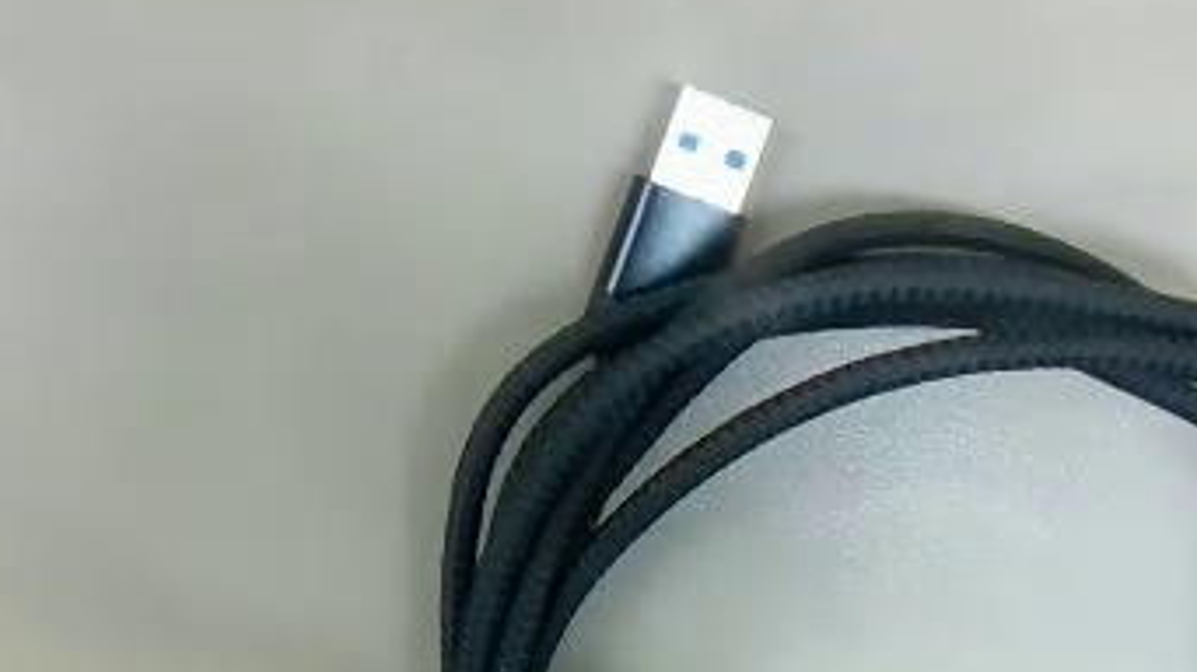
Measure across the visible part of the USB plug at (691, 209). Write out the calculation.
Actual size ≈ 1.4 cm
Opposite edges: (631, 189), (740, 225)
Size in the image = √((740 - 631)² + (225 - 189)²) = 115 px
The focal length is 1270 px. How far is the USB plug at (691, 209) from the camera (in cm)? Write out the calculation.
Depth = focal length × actual size / size in the image = 1270 × 1.4 / 115 = 15.5 cm
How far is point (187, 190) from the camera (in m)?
0.152
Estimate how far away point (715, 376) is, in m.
0.152
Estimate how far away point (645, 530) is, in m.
0.155
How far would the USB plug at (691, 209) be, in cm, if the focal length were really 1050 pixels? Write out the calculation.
Depth = focal length × actual size / size in the image = 1050 × 1.4 / 115 = 12.8 cm
